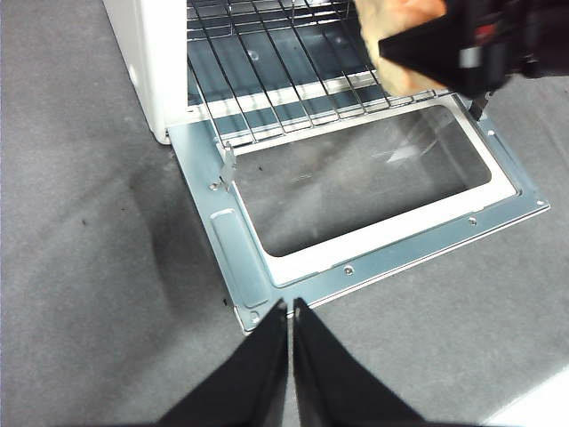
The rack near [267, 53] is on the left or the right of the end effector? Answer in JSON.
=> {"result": "left"}
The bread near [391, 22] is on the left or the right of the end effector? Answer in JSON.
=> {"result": "right"}
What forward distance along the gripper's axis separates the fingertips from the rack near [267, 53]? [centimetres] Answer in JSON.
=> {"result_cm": 30}
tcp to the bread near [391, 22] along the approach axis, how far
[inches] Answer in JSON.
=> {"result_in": 7}
